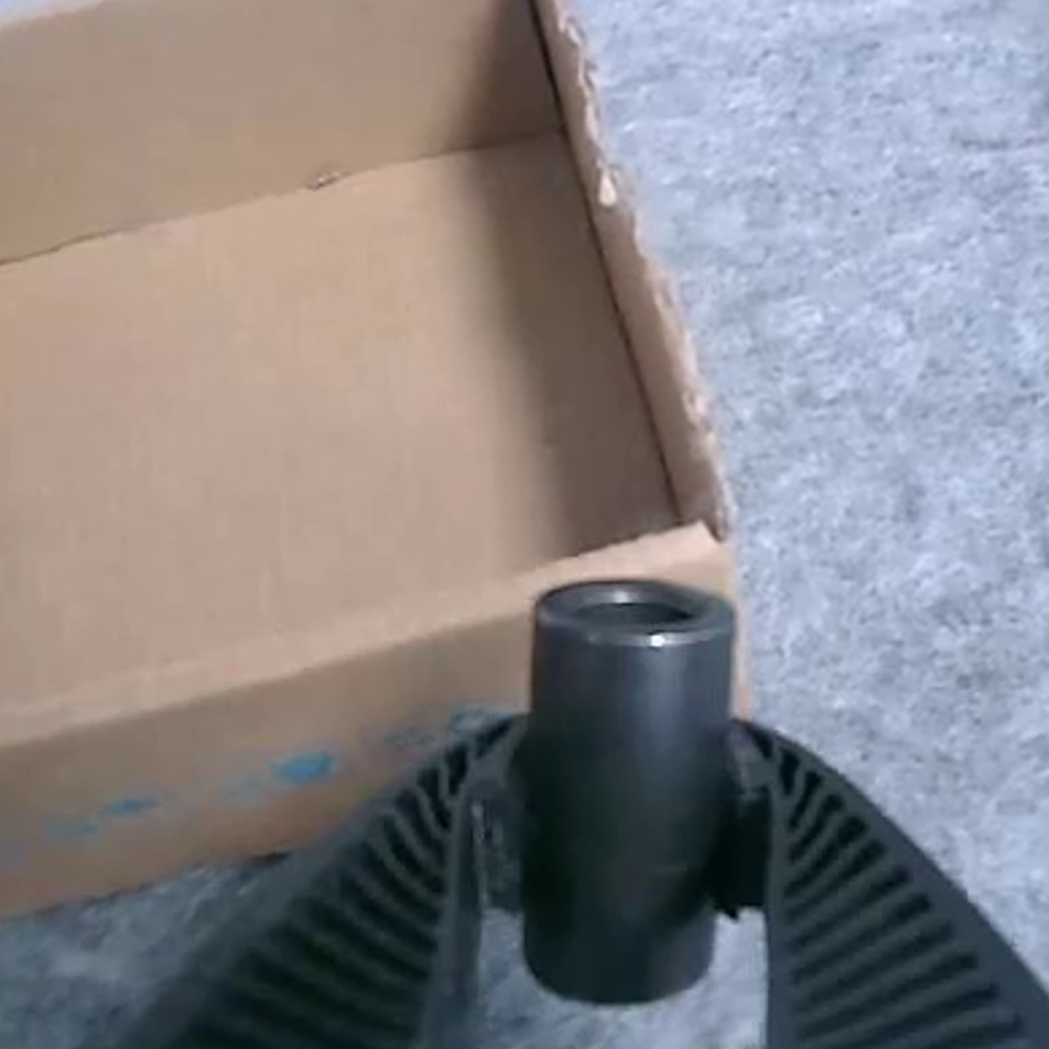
Prompt: Can I get the width of the sleeve seen at <625, 679>?
Response: 20 mm

Prompt: Need to know how long the sleeve seen at <625, 679> is before moving on.
Response: 40 mm

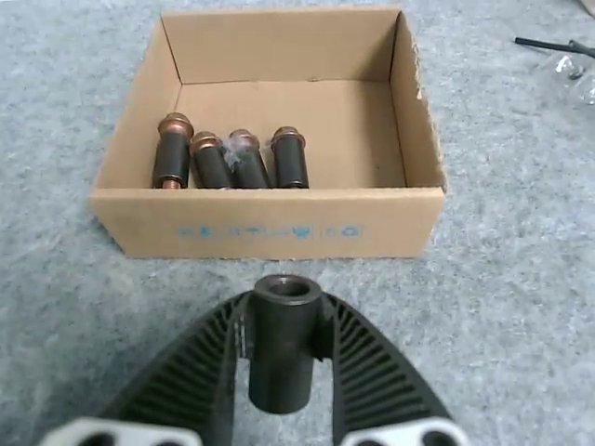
Prompt: Can I get the width of the black cylindrical sleeve seen at <281, 357>?
Response: 16 mm

Prompt: Need to know how long the black cylindrical sleeve seen at <281, 357> is before moving on.
Response: 40 mm

